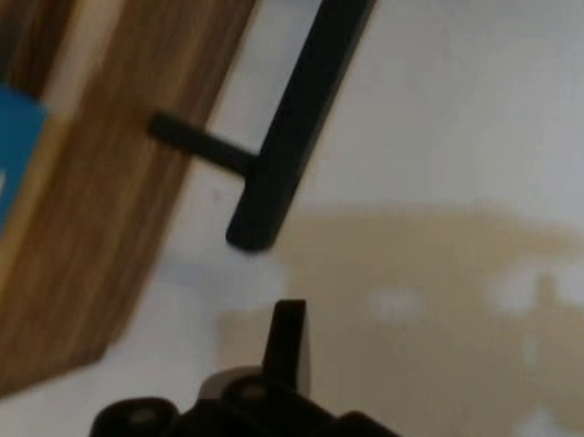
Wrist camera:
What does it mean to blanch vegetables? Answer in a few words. Boil briefly, then chill in ice water
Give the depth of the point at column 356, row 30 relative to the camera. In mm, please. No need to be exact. 276 millimetres.
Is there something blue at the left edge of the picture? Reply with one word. Yes
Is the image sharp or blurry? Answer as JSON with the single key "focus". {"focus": "blurry"}
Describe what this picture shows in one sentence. A black bar-shaped handle sticks out from a brown wooden object over a pale surface with a tan shadow or patch, with dark gripper parts at the bottom.
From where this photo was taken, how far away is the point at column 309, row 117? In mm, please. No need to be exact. Roughly 280 millimetres.
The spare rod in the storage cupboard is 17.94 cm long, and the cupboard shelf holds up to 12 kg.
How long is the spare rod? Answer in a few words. 17.94 cm
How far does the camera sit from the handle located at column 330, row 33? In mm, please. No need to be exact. That's 277 millimetres.
